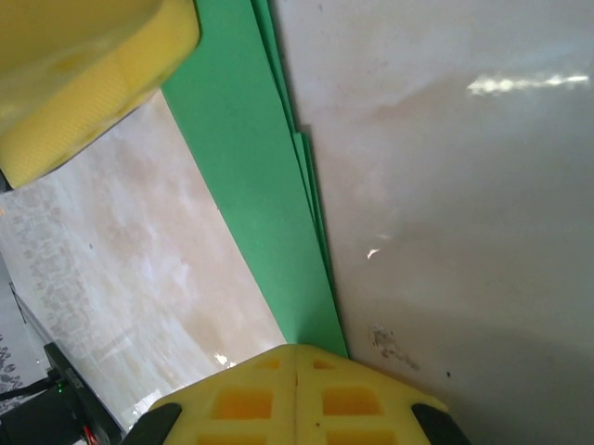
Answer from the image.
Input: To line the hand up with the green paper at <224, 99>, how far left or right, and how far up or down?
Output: Left: 1.7 centimeters, up: 6.3 centimeters
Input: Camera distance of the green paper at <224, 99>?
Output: About 8.0 centimeters
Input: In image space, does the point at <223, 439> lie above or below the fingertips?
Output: Below
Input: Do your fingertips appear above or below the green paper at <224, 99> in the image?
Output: Below
